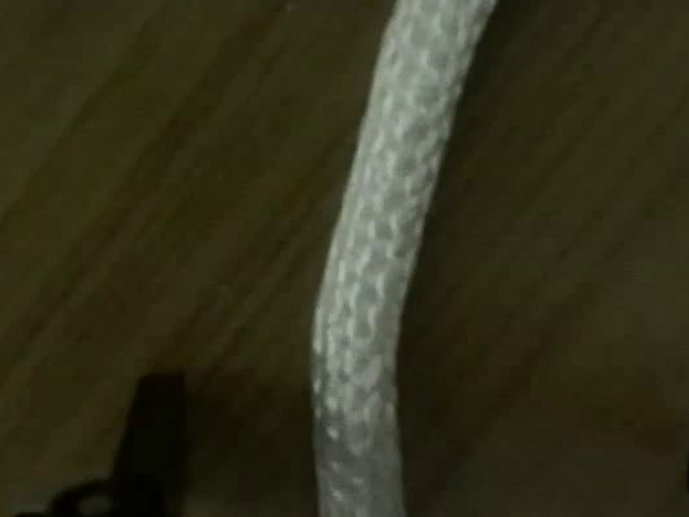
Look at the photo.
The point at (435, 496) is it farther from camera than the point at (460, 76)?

yes

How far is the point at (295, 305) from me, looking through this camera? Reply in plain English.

Somewhere near 0.163 metres.

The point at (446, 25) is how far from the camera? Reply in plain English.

0.145 metres from the camera.

